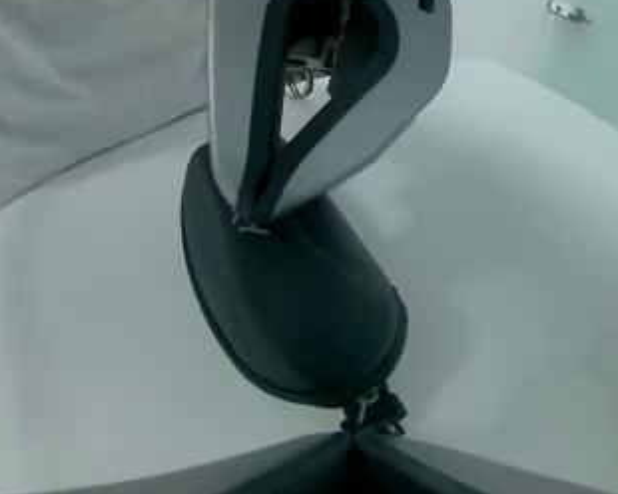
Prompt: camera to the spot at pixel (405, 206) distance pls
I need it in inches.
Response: Approximately 8.4 in

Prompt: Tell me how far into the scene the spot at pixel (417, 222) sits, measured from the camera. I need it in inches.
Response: Approximately 8.0 in

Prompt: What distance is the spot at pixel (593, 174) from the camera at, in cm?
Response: Approximately 27.2 cm

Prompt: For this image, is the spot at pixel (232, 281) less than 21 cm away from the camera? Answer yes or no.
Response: Yes

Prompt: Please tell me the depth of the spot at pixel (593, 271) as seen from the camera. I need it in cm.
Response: Approximately 17.3 cm

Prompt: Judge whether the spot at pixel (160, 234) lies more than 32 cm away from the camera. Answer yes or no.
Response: No

